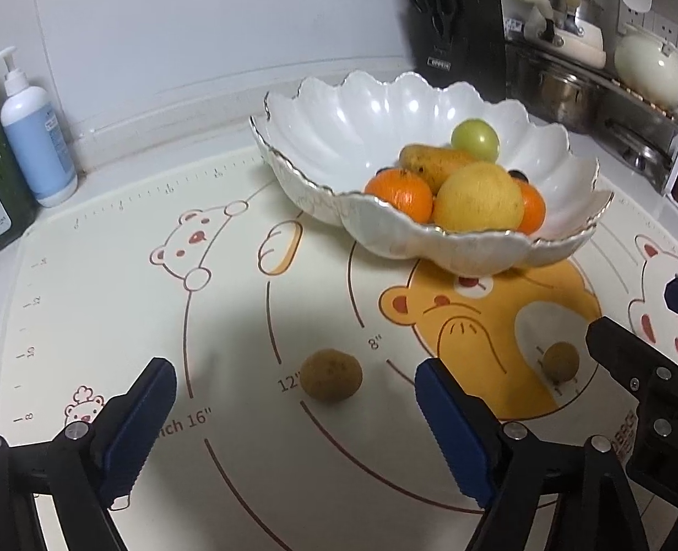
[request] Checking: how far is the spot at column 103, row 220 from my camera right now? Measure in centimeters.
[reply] 24.7 cm.
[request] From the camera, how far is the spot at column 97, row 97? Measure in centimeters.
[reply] 27.8 cm.
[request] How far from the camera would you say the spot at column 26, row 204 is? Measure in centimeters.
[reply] 23.3 cm.
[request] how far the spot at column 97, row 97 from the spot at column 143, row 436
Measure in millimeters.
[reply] 393 mm.
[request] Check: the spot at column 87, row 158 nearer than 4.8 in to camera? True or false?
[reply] False.
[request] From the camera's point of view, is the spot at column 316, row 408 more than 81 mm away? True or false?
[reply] True.
